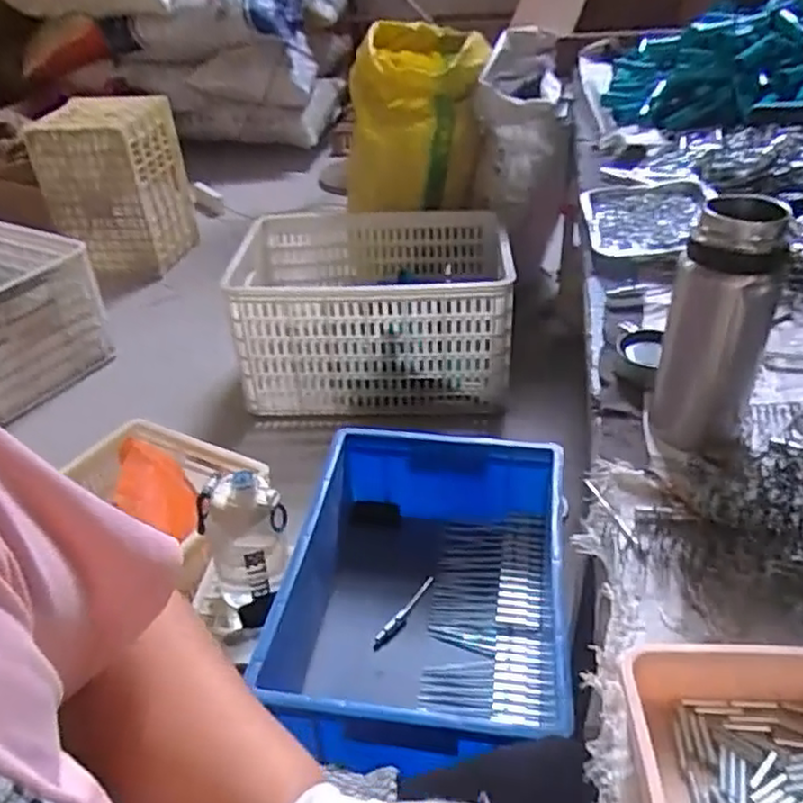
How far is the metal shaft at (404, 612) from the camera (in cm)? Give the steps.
Edge pixels: (434, 580), (373, 649)
Real span ≈ 11.4 cm
Span in the image = √((434 − 373)² + (649 − 580)²) = 92 px
Focal length ≈ 710 px
Distance = focal length × real span / span in the image = 710 × 11.4 / 92 = 88.0 cm
